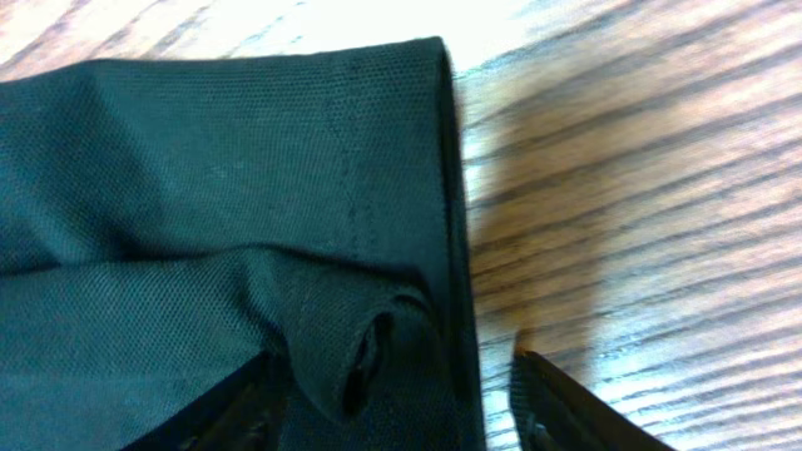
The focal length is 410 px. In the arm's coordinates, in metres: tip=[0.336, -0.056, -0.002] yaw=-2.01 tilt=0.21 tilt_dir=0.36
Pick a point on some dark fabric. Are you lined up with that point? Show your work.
Dark fabric: at (232, 213)
Where the gripper would land: (396, 373)
Gap right in the picture ≈ -0.039 m
Gap up in the picture ≈ 0.036 m
Picture right, in the arm's axes = (cos(yaw), sin(yaw)) = (cos(-2.01), sin(-2.01)) = (-0.425, -0.905)
Picture up, in the arm's axes = (-sin(yaw), cos(yaw)) = (0.905, -0.425)
Move = gap right × picture right + gap up × picture up = -0.039 × (-0.425, -0.905) + 0.036 × (0.905, -0.425) = (0.049, 0.020) m
New position = tip + move = (0.336, -0.056) + (0.049, 0.020) = (0.385, -0.036) m
Length of the move = √(0.049² + 0.020²) = 0.053 m
Lined up (within 0.02 m)? 0.053 ≥ 0.02, so no
